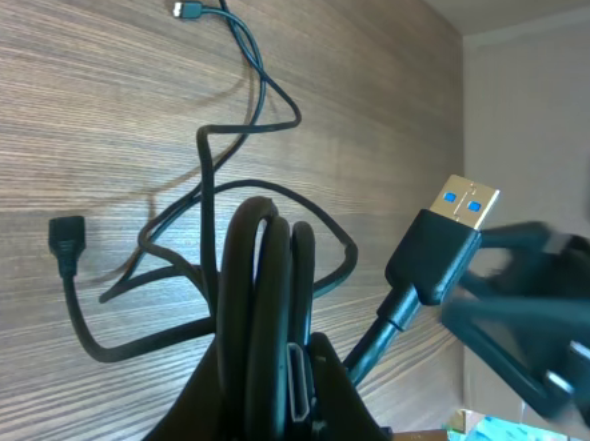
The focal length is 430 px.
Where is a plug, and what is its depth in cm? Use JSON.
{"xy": [67, 245], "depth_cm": 31.3}
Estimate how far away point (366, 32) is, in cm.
62.3
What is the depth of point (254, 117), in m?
0.455
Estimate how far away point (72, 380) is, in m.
0.315
